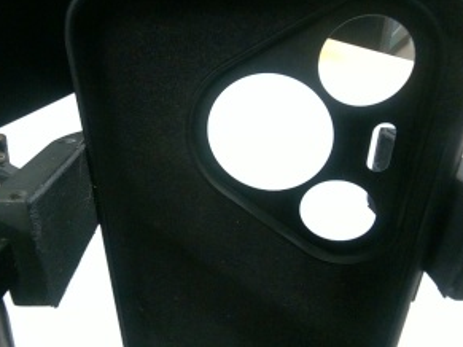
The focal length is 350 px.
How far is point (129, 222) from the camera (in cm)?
8.1
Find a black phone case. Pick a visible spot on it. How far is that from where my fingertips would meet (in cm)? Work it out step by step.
Where the fingertips would meet: at (240, 176), depth ≈ 11.2 cm
Black phone case: at (228, 277), depth ≈ 8.2 cm
Ahead = object depth − fingertip depth = 8.2 − 11.2 = -3.0 cm
Right of the fingertips ≈ -0.5 cm
Down from the fingertips ≈ 2.3 cm
Distance = √(ahead² + right² + down²) = √((-3.0)² + (-0.5)² + 2.3²) = 3.8 cm
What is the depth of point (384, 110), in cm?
6.9
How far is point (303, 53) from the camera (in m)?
0.067
